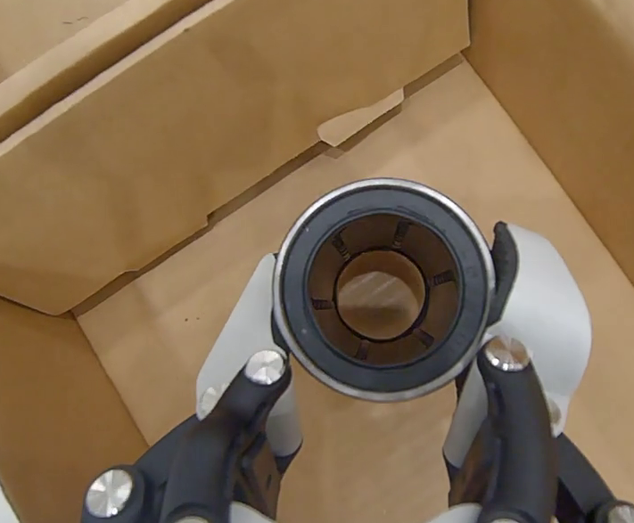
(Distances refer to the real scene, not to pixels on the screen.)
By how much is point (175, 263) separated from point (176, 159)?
51 mm

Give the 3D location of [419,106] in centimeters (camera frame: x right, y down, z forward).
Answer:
(4.1, -6.4, 17.1)

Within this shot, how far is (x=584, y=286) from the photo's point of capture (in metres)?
0.154

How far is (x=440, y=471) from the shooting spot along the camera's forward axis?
0.525 feet

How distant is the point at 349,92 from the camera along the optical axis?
160 millimetres

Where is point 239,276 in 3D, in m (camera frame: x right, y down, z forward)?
(-0.032, 0.006, 0.181)

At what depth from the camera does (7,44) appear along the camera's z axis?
0.206 meters

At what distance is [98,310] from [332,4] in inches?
6.02

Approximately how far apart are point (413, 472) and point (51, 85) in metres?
0.176

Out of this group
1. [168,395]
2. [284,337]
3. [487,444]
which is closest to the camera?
[487,444]

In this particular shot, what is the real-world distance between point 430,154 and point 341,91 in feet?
0.142

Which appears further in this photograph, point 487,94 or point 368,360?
point 487,94

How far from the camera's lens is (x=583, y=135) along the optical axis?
0.414 feet

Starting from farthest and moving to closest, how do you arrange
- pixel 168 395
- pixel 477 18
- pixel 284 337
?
1. pixel 168 395
2. pixel 477 18
3. pixel 284 337

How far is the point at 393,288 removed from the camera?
6.66 inches

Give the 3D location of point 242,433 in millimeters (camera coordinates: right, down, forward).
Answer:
(-14, 31, 79)

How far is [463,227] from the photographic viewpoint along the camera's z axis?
96 millimetres

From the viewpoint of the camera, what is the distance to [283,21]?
12.9 cm

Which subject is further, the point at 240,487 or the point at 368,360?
the point at 368,360

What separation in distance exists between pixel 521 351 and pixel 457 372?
15 millimetres

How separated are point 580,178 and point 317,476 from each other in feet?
0.493

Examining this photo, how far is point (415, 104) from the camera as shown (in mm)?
172

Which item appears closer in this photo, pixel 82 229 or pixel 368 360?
pixel 368 360
